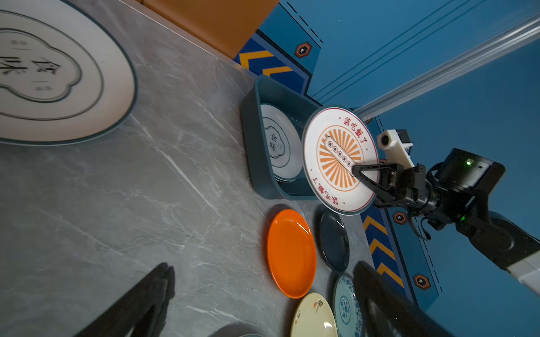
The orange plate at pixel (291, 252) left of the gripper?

No

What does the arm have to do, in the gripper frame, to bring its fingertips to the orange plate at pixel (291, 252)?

2.4 inches right, then 9.3 inches down, then 8.4 inches forward

